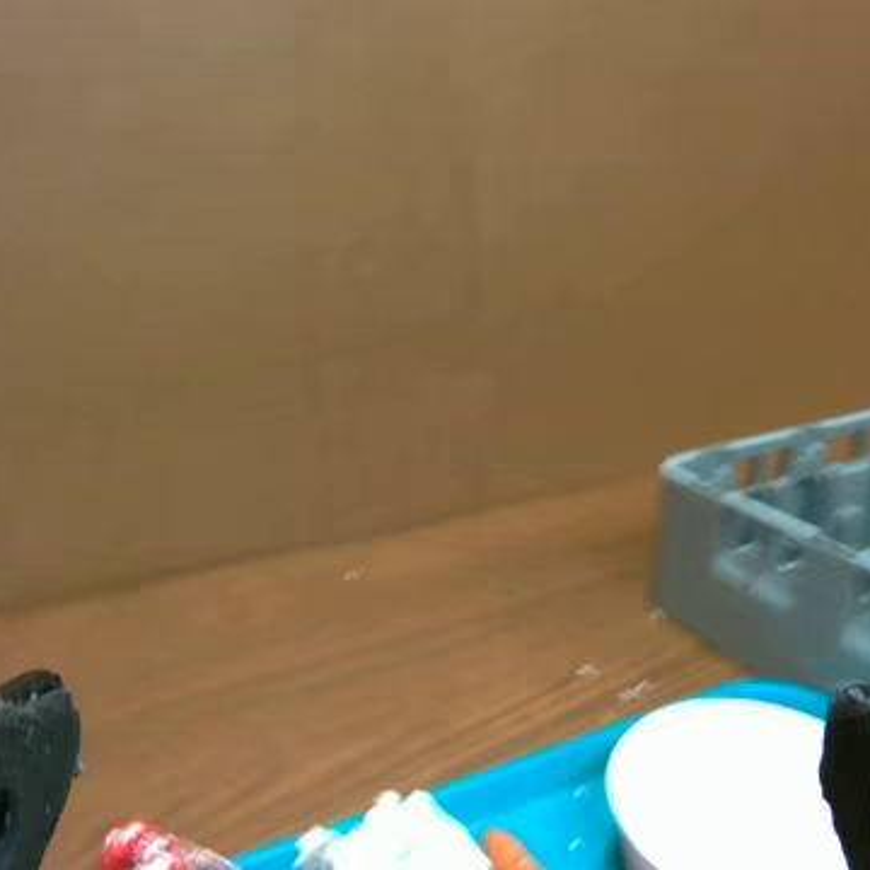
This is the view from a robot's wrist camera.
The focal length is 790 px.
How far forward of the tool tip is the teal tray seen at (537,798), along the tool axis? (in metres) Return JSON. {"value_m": 0.201}
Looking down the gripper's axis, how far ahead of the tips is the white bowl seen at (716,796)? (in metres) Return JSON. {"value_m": 0.162}
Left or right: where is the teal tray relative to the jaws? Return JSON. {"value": "right"}
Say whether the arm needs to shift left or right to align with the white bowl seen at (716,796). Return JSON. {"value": "right"}
